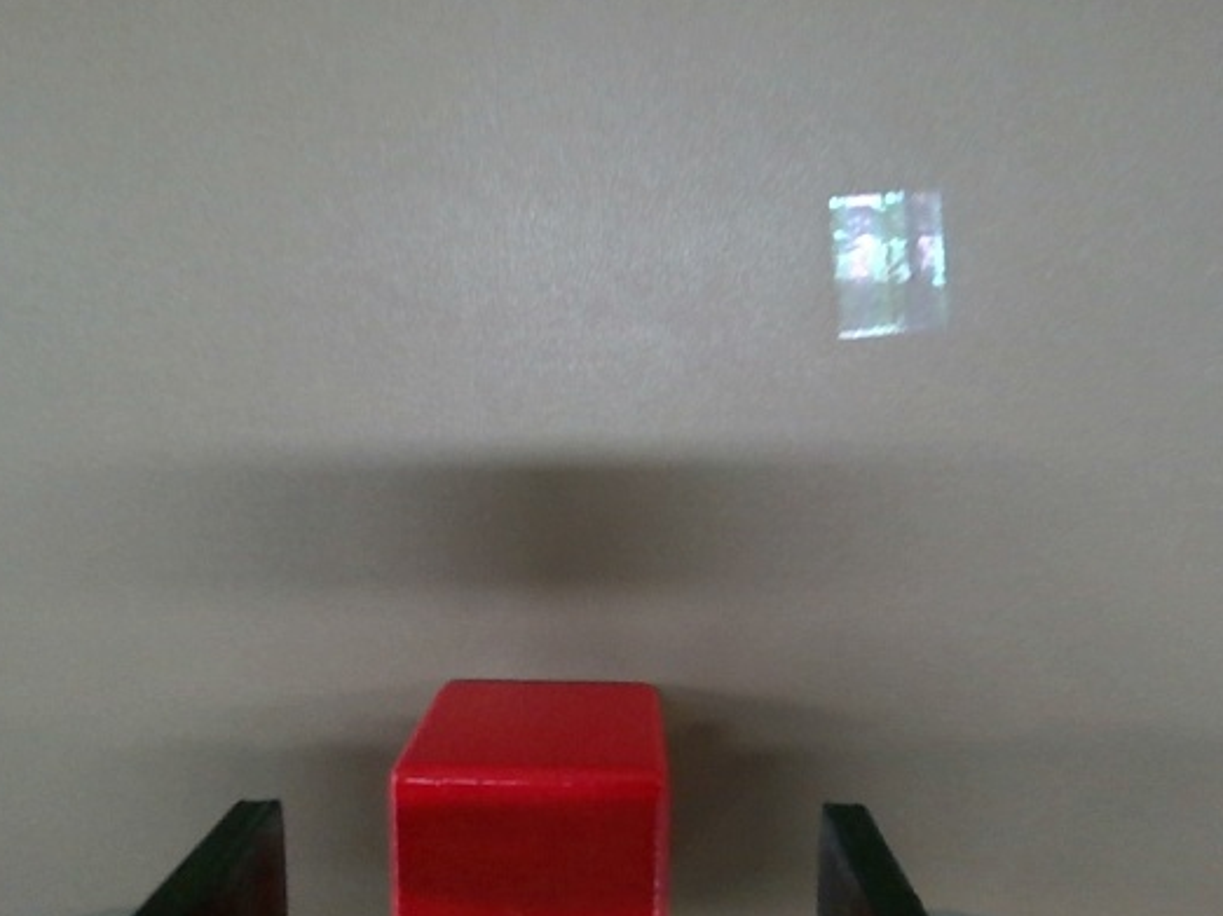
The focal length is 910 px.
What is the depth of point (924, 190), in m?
0.192
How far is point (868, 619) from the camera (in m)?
0.203
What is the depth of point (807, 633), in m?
0.204
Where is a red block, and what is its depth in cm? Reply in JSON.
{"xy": [528, 785], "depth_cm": 15.6}
